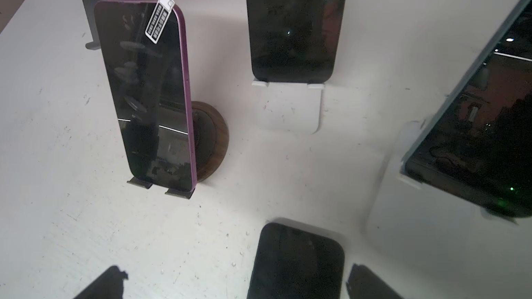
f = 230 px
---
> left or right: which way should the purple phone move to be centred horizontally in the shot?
Right.
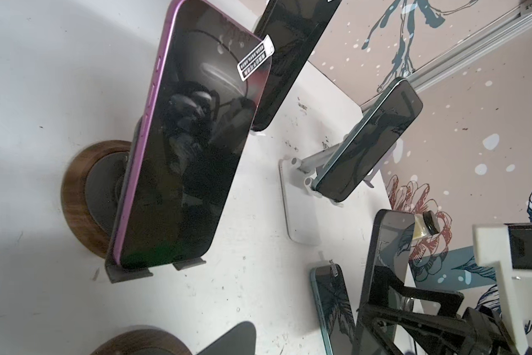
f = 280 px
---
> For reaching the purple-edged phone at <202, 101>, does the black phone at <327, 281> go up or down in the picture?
Up.
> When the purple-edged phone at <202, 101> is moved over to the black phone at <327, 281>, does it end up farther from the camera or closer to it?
Farther.
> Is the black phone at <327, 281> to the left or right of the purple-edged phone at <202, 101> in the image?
Right.
